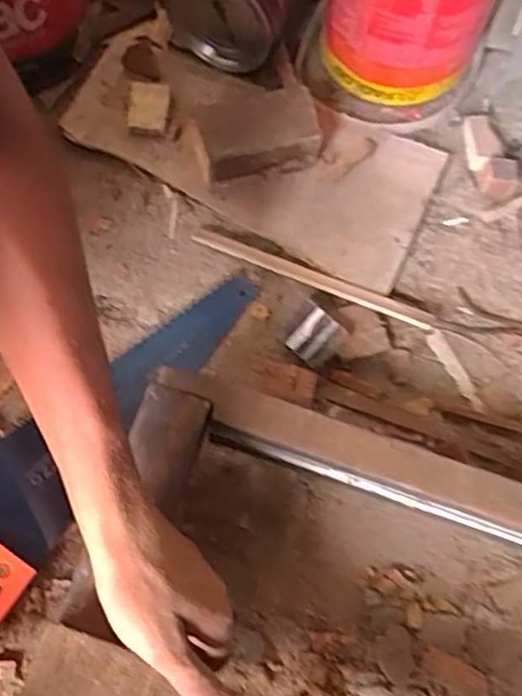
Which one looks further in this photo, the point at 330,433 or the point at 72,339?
the point at 330,433

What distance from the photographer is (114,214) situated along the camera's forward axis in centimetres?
63.8

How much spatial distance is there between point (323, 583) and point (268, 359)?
0.191 m

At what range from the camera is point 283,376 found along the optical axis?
547 millimetres

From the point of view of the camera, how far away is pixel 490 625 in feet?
1.539

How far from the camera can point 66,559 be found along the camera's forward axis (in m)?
0.465

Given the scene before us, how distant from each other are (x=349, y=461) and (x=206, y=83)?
0.431 metres

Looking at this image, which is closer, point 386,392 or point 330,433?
point 330,433

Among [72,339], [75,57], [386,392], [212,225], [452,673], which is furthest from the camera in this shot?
[75,57]

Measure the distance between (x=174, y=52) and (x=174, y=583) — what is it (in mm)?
571

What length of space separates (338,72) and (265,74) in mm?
71

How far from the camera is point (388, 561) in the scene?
488 mm

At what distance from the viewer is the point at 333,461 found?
445mm

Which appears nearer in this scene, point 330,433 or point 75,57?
point 330,433

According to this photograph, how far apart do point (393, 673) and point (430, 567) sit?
0.089 metres

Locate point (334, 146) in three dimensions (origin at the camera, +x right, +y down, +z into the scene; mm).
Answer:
(64, -177, 662)

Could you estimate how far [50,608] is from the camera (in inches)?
17.47

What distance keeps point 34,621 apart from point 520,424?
0.415m

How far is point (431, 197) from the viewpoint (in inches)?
25.59

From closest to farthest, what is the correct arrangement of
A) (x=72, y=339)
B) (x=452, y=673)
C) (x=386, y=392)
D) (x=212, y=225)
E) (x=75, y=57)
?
1. (x=72, y=339)
2. (x=452, y=673)
3. (x=386, y=392)
4. (x=212, y=225)
5. (x=75, y=57)

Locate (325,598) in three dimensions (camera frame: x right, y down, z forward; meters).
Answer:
(0.049, 0.189, 0.468)

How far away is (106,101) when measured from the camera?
0.674 meters

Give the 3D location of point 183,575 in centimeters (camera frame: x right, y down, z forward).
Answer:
(-4.2, 12.5, 33.7)
